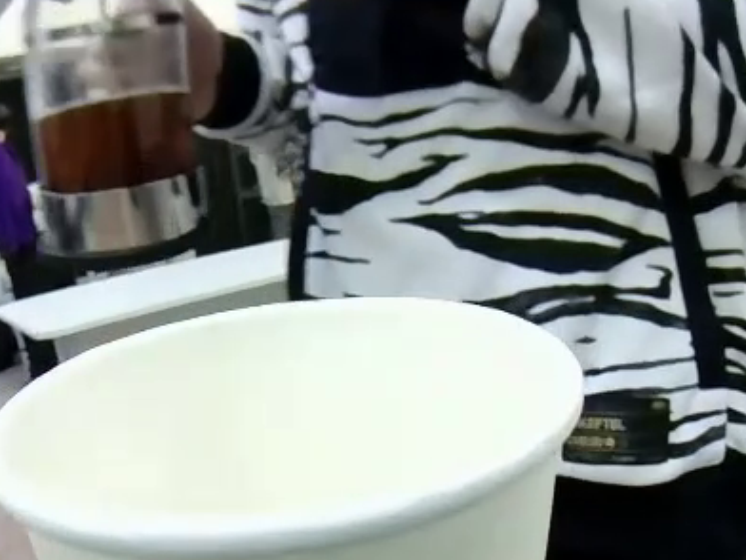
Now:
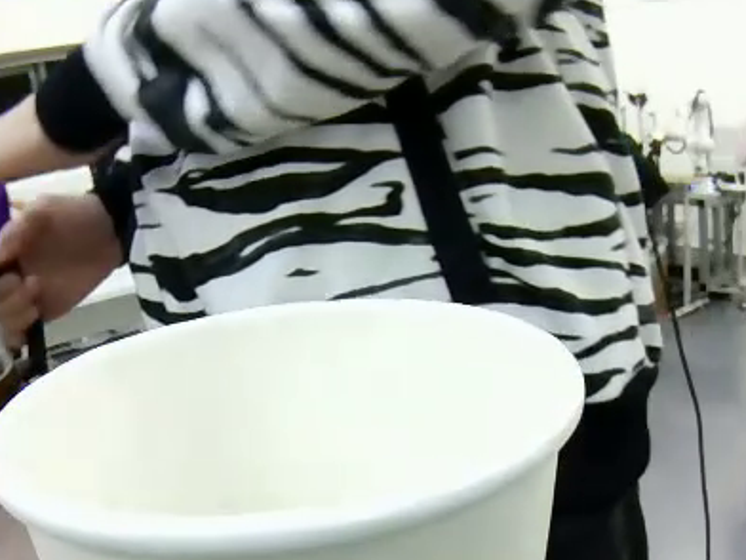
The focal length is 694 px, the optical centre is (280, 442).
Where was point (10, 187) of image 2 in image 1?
[32, 189]
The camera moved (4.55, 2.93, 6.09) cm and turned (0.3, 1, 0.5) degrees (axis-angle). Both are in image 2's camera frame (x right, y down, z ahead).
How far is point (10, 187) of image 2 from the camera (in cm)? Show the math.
Match in image 1: (32, 189)
Lens distortion: too large to triangulate
Estimated depth ≈ 427.9 cm
